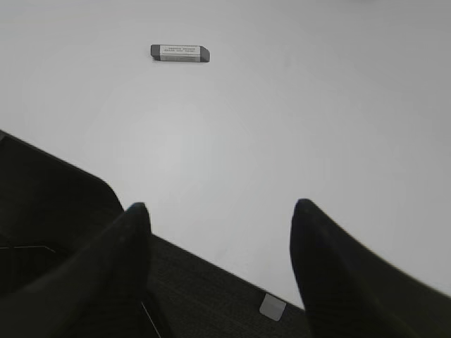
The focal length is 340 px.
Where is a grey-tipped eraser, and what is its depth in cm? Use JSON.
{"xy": [160, 52], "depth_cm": 37.6}
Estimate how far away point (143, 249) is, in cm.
10.8
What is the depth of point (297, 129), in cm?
36.2
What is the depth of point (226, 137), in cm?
35.4
